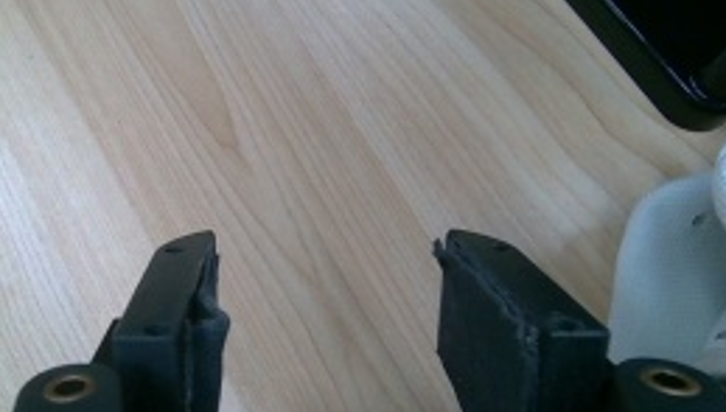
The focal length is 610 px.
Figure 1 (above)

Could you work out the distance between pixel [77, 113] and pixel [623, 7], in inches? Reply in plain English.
7.2 inches
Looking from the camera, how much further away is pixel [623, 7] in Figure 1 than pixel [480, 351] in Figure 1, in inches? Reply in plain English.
Depth difference is 4.8 inches.
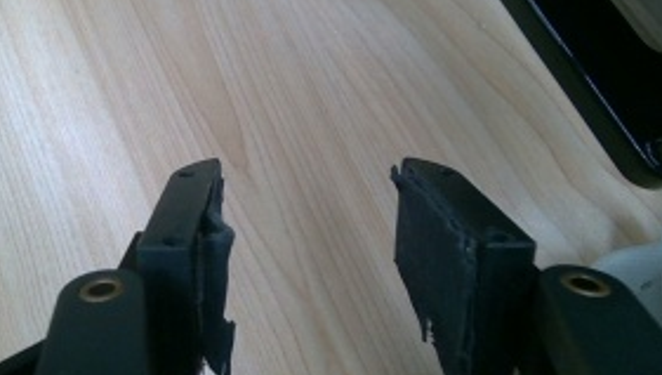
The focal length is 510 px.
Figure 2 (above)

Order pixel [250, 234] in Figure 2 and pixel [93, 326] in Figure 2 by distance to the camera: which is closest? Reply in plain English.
I'd say pixel [93, 326] in Figure 2.
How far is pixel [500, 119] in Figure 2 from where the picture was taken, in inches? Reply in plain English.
Maybe 8.1 inches.
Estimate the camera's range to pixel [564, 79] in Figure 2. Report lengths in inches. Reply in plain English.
Looks like 8.2 inches.
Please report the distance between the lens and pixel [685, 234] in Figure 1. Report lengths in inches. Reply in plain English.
Its depth is about 6.9 inches.
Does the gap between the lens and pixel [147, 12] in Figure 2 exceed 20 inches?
no
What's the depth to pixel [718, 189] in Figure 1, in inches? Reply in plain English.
It's about 5.5 inches away.
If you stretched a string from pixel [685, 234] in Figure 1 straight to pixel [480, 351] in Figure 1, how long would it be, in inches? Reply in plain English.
Estimated: 4.3 inches.
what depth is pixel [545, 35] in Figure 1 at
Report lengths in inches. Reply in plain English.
It's about 8.7 inches away.
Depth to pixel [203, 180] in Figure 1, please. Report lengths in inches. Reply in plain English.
7.7 inches or so.
